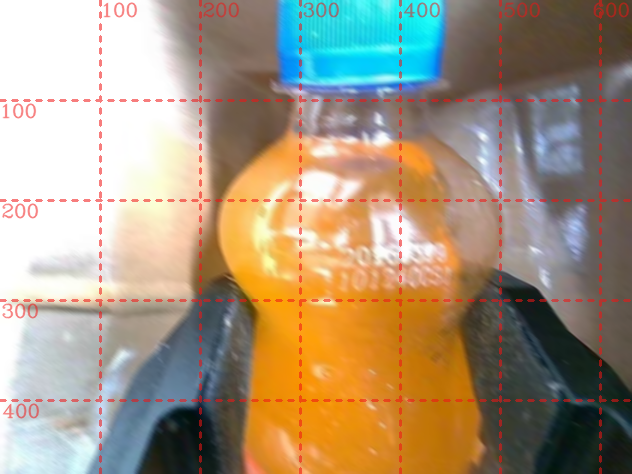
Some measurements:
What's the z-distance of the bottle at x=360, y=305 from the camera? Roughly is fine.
7 cm.

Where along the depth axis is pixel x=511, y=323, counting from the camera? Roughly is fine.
7 cm.

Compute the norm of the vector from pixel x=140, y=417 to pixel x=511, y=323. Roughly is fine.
6 cm.

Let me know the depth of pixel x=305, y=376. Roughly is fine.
8 cm.

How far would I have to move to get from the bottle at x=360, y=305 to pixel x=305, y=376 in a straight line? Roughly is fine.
2 cm.

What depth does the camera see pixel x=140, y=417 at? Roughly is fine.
6 cm.

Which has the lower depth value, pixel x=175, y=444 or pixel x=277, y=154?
Pixel x=175, y=444.

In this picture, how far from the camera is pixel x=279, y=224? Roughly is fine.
8 cm.

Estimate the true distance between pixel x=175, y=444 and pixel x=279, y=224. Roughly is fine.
4 cm.

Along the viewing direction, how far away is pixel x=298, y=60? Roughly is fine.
7 cm.

